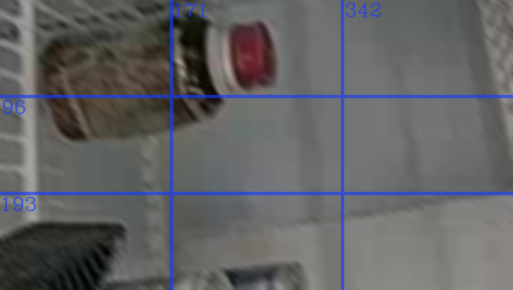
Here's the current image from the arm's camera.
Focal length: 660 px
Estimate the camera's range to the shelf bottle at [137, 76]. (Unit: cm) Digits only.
37

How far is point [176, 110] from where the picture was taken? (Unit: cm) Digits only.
38

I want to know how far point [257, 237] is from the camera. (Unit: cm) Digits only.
52

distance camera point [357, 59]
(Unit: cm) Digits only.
52

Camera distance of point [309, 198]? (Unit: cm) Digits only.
52

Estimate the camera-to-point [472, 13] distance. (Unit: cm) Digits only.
50

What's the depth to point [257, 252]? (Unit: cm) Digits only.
52

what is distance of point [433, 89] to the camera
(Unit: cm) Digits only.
50

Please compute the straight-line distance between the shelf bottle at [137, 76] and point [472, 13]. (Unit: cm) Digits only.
27

